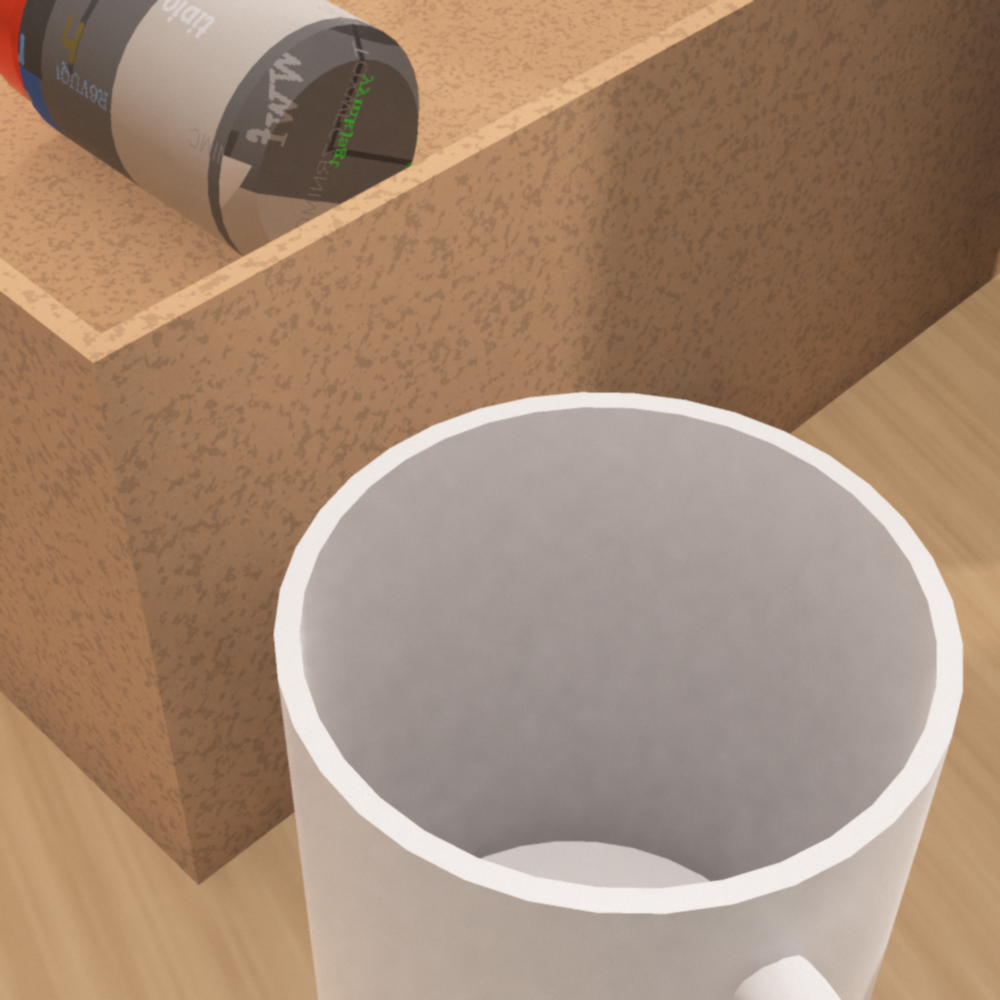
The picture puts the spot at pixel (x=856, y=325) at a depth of 39 centimeters.
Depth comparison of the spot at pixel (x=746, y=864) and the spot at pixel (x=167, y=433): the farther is the spot at pixel (x=746, y=864).
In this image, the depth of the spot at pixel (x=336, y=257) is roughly 25 centimeters.
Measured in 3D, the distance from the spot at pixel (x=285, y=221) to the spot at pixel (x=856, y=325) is 13 centimeters.
